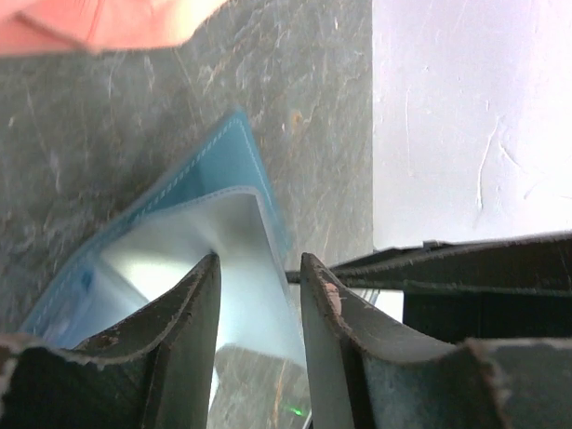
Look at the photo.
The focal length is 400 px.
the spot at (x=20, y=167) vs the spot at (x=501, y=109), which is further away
spot at (x=501, y=109)
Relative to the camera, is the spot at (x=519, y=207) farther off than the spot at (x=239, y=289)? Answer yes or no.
Yes
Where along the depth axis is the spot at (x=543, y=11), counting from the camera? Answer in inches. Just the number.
17.3
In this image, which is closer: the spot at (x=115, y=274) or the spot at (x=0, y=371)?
spot at (x=0, y=371)
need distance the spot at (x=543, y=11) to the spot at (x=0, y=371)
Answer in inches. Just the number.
21.8
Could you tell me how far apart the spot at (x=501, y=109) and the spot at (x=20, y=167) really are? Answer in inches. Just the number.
20.4
